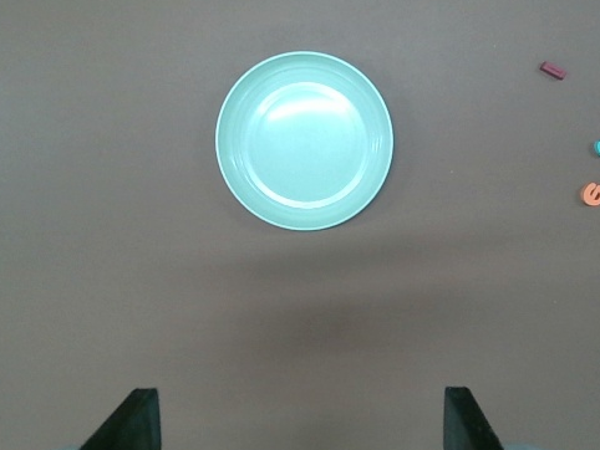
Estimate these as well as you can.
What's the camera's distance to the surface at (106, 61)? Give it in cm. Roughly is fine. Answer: 56 cm.
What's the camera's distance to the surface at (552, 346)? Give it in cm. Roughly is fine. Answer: 57 cm.
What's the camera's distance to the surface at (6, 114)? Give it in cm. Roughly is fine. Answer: 59 cm.
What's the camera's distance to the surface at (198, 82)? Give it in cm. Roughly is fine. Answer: 56 cm.
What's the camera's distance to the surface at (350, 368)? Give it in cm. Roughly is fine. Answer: 60 cm.
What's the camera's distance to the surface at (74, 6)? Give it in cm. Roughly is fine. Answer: 56 cm.
